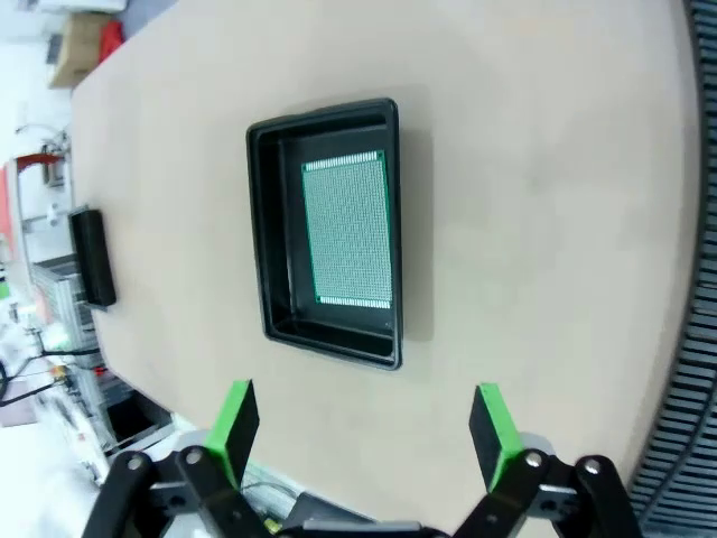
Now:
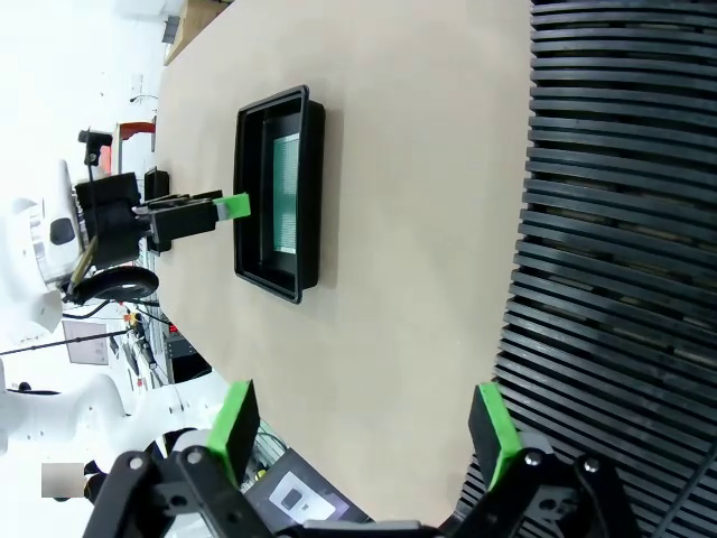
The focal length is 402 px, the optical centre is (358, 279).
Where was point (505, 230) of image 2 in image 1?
[657, 265]
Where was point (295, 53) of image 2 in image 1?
[325, 53]
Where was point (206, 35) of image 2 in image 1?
[147, 37]
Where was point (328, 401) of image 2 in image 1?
[420, 457]
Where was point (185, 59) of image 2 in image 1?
[112, 73]
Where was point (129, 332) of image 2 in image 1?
[55, 385]
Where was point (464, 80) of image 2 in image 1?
[606, 111]
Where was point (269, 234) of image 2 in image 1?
[305, 281]
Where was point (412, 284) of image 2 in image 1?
[549, 325]
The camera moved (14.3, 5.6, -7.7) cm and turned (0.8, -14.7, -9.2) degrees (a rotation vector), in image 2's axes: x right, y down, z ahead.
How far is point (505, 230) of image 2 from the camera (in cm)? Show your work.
In image 1: (657, 265)
Lens distortion: too large to triangulate
Depth by eye ≈ 22.5 cm
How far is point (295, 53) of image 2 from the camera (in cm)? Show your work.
In image 1: (325, 53)
Lens distortion: too large to triangulate
Depth by eye ≈ 36.7 cm
